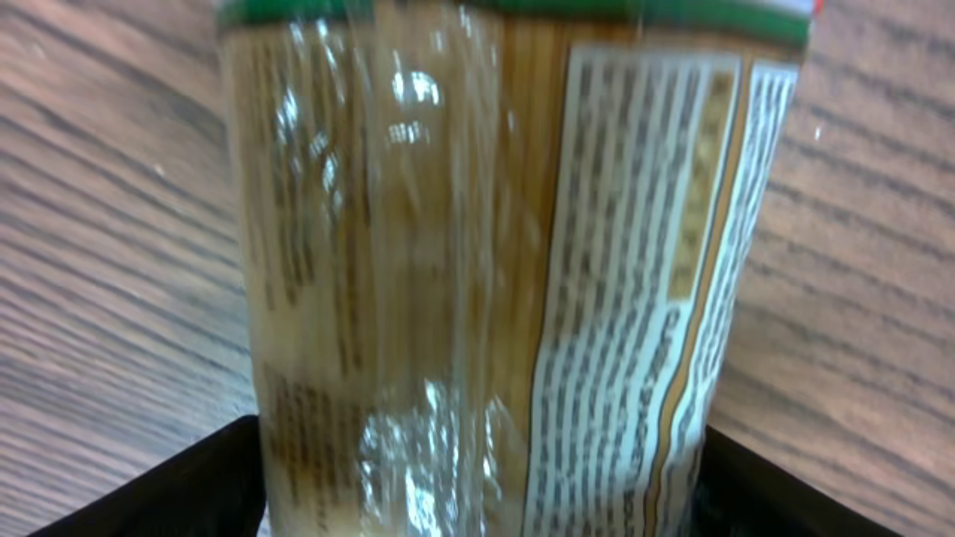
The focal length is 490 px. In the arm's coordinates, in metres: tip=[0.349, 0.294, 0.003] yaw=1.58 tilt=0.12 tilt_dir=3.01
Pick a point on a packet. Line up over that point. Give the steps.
Packet: at (502, 151)
Going straight down, the gripper lands at: (471, 421)
Gap right in the image ≈ 0.003 m
Gap up in the image ≈ 0.058 m
Image right, in the arm's axes = (cos(yaw), sin(yaw)) = (cos(1.58), sin(1.58)) = (-0.009, 1.000)
Image up, in the arm's axes = (-sin(yaw), cos(yaw)) = (-1.000, -0.009)
Move = gap right × image right + gap up × image up = 0.003 × (-0.009, 1.000) + 0.058 × (-1.000, -0.009) = (-0.058, 0.002) m
New position = tip + move = (0.349, 0.294) + (-0.058, 0.002) = (0.291, 0.296) m
Distance to move = √((-0.058)² + 0.002²) = 0.058 m
Lined up to begin with (within 0.02 m)? 0.058 ≥ 0.02, so no
